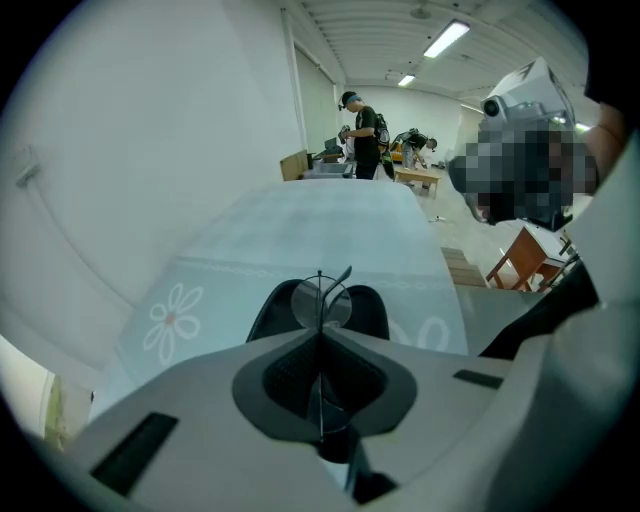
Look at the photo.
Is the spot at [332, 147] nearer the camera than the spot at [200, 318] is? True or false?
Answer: false
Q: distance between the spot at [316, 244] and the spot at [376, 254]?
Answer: Close to 108 mm.
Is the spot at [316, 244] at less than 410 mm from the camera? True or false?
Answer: true
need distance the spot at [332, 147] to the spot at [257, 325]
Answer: Estimated: 3719 mm.
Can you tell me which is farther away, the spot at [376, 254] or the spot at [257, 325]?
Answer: The spot at [376, 254] lies farther out.
